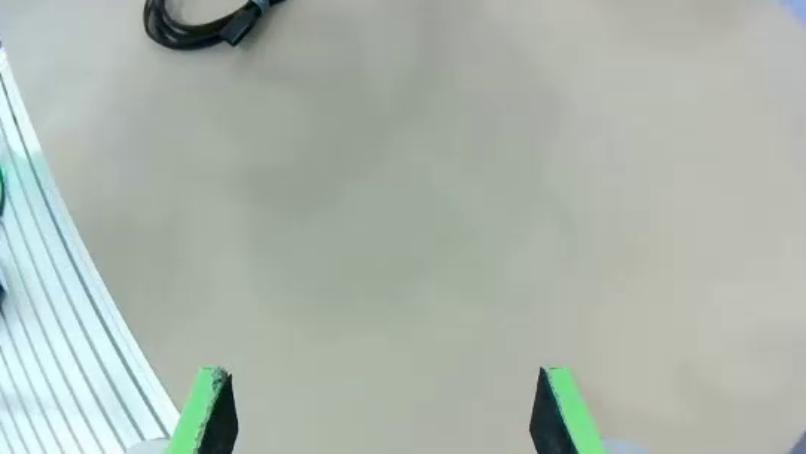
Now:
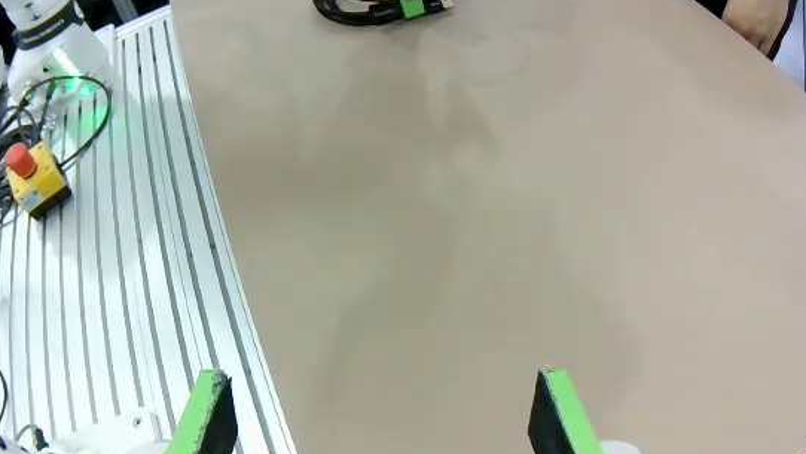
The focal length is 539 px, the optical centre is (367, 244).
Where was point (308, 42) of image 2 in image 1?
[156, 80]
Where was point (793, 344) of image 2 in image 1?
[765, 341]
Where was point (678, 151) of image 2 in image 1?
[612, 119]
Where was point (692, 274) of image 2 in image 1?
[645, 290]
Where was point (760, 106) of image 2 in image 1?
[702, 19]
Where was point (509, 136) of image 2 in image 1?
[407, 157]
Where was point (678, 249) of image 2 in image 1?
[627, 261]
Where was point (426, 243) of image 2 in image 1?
[347, 330]
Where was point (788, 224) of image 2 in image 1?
[752, 185]
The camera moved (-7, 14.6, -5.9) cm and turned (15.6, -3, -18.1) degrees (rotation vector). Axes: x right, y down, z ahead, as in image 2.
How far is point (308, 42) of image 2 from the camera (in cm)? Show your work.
In image 1: (156, 80)
Lens distortion: too large to triangulate
Depth by eye ≈ 55.2 cm
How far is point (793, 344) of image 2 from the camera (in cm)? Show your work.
In image 1: (765, 341)
Lens distortion: too large to triangulate
Depth by eye ≈ 29.5 cm
